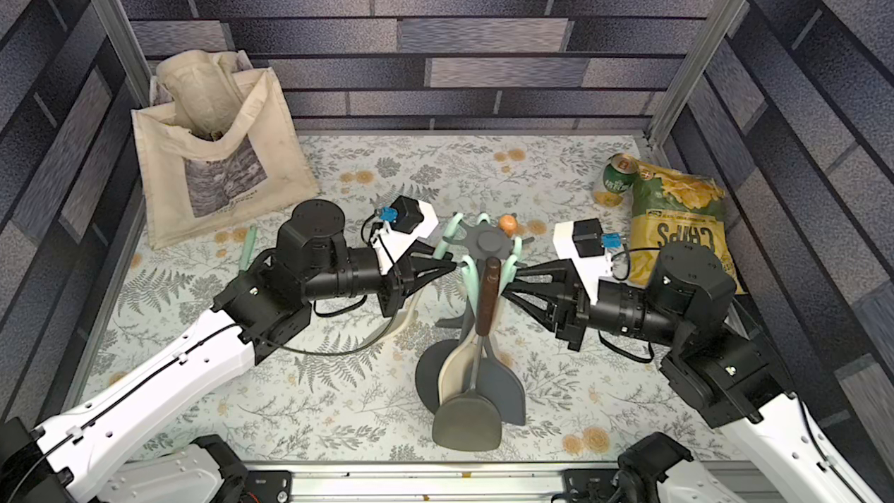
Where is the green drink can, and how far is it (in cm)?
(621, 168), 102.2 cm
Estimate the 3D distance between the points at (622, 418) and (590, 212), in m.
0.415
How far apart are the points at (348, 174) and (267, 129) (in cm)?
23.5
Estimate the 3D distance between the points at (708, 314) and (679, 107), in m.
0.832
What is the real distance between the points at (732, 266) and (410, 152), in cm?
68.3
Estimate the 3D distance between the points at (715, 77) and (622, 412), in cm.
70.0
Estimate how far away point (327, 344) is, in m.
0.909
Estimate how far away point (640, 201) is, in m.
1.022
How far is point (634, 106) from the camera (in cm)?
122.9
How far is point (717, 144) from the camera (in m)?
1.051
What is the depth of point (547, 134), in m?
1.247
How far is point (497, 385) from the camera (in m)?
0.690
